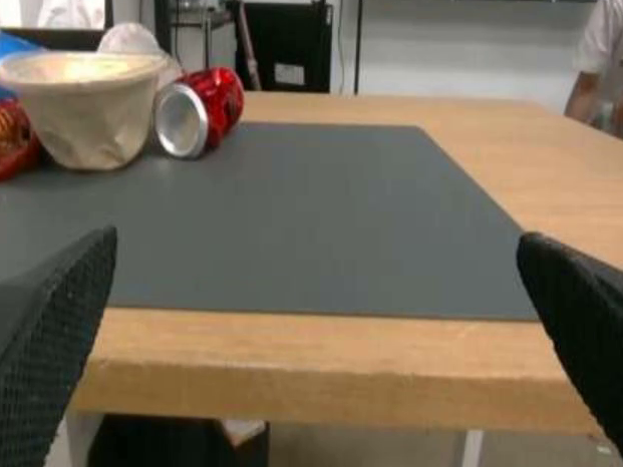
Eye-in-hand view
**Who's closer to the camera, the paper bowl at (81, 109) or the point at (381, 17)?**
the paper bowl at (81, 109)

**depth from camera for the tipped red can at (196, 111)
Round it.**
0.44 metres

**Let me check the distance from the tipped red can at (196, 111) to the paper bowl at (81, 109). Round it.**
0.11 metres

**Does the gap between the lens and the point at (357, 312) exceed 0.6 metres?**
no

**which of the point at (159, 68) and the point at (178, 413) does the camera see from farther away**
the point at (159, 68)

